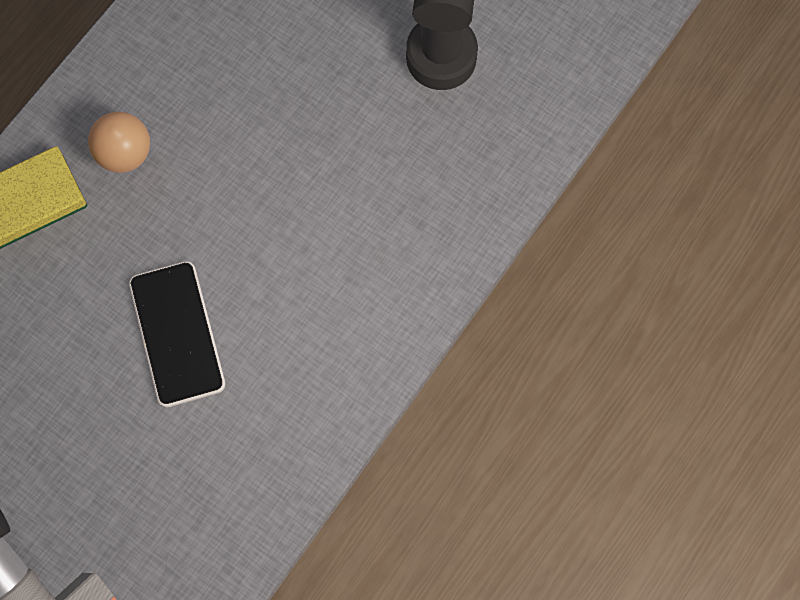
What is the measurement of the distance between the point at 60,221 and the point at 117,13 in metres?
0.260

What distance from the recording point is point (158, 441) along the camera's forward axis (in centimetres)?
142.5

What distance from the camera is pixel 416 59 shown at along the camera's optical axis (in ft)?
4.954

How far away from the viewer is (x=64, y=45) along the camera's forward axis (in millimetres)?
2490

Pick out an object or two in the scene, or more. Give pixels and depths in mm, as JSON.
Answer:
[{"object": "ball", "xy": [119, 142], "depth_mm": 1452}]

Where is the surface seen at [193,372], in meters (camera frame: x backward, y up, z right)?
(-1.437, -0.077, -0.219)

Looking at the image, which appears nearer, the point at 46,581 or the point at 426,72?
the point at 46,581

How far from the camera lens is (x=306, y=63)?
60.92 inches

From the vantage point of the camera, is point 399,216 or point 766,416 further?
point 766,416

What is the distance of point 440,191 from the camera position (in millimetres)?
1503

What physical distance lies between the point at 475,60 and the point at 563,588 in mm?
1030

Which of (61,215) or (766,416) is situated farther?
(766,416)

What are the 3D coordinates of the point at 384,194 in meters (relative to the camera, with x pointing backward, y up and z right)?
(-1.502, 0.117, -0.017)

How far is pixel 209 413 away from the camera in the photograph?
4.702ft

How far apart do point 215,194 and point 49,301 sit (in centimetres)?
21.5

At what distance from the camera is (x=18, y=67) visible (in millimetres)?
2477

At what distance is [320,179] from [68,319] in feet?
1.032

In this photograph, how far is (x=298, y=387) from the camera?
56.72 inches
